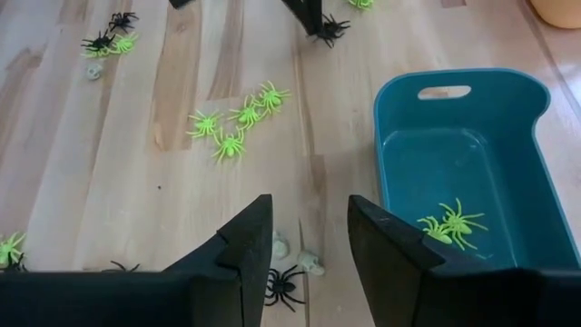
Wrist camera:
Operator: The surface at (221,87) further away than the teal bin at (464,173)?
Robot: yes
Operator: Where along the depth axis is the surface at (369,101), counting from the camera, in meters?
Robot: about 0.249m
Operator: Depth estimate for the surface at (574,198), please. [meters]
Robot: about 0.201m
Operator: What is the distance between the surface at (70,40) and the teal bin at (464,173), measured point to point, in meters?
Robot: about 0.407m
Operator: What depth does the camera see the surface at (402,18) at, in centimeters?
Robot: about 28.2cm
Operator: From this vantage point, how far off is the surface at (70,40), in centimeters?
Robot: about 32.0cm
